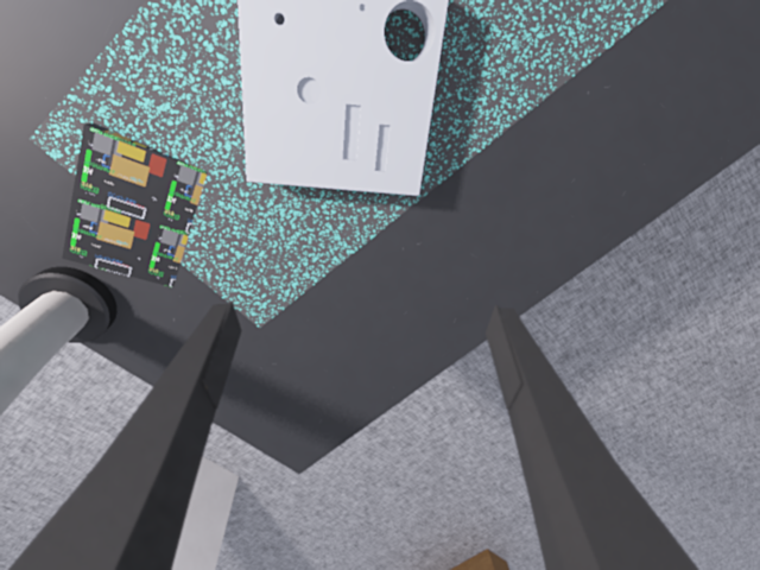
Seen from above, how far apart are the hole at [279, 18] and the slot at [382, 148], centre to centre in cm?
Approximately 13 centimetres

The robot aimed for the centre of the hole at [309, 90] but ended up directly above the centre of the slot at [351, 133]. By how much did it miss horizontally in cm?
Approximately 5 centimetres

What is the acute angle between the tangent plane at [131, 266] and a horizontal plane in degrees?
Approximately 8°

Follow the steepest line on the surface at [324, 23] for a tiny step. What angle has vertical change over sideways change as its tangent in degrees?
Approximately 0°

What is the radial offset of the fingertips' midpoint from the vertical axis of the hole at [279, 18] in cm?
Approximately 13 centimetres

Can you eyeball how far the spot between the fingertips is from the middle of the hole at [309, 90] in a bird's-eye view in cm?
Approximately 7 centimetres

